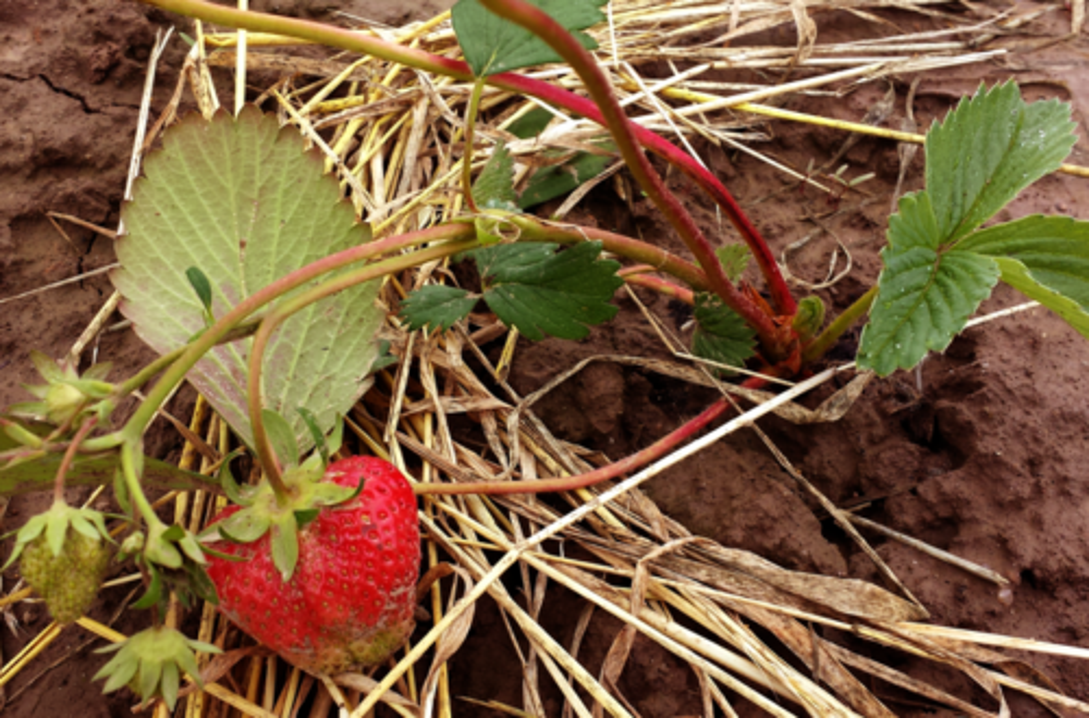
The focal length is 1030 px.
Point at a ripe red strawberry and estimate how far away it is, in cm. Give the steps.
Location: (332, 577)
Opposite edges: (260, 640), (414, 505)
Size in the image = √((414 − 260)² + (640 − 505)²) = 205 px
True size ≈ 3.7 cm
Distance from the camera = focal length × true size ÷ size in the image = 1030 × 3.7 ÷ 205 = 18.6 cm
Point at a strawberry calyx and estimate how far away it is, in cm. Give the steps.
Location: (279, 510)
Opposite edges: (201, 540), (364, 481)
Size in the image = √((364 − 201)² + (540 − 481)²) = 173 px
True size ≈ 3.0 cm
Distance from the camera = focal length × true size ÷ size in the image = 1030 × 3.0 ÷ 173 = 17.9 cm
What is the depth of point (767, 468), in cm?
23.4
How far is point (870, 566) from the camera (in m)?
0.220
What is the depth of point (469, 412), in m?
0.241
